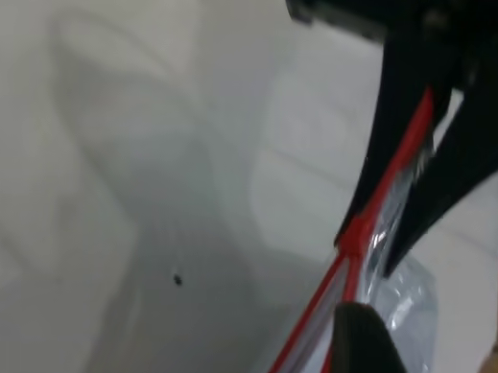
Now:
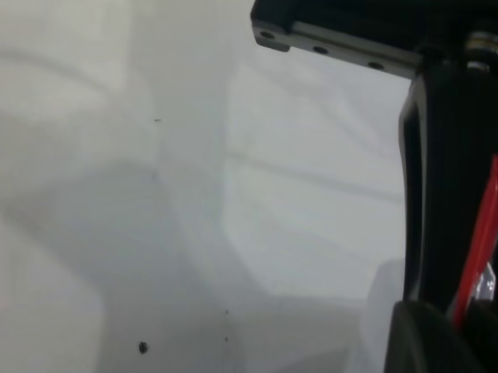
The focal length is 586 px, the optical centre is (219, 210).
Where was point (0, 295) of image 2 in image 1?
[75, 216]
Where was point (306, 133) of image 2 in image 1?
[339, 139]
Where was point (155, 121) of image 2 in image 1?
[212, 104]
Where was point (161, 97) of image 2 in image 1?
[219, 86]
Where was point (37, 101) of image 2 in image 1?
[120, 71]
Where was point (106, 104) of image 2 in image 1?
[174, 83]
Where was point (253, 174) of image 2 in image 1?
[289, 164]
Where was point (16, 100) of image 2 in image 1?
[104, 67]
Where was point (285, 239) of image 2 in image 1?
[311, 224]
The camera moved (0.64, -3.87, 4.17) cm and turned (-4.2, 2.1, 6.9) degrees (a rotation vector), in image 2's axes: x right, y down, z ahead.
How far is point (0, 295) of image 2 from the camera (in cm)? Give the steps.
In image 1: (75, 216)
Lens distortion: small
Without the rotation = (75, 216) rotated by (4.2, -2.1, -6.9) degrees = (51, 192)
Shift in y = 192 - 295 = -103 px
Pixels from centre = 192 - 210 = -18 px
Depth = (focal length * move down - pixels from centre * move ahead) / shift = (586 * (-3.87) - (-18) * 4.17) / (-103) = (-2267.82 - (-75.06)) / (-103) = -2192.76 / (-103) = 21.3 cm
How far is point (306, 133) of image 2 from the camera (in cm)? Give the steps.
In image 1: (339, 139)
Lens distortion: small
Without the rotation = (339, 139) rotated by (4.2, -2.1, -6.9) degrees = (306, 83)
Shift in y = 83 - 133 = -50 px
Pixels from centre = 83 - 210 = -127 px
Depth = (focal length * move down - pixels from centre * move ahead) / shift = (586 * (-3.87) - (-127) * 4.17) / (-50) = (-2267.82 - (-529.59)) / (-50) = -1738.23 / (-50) = 34.8 cm
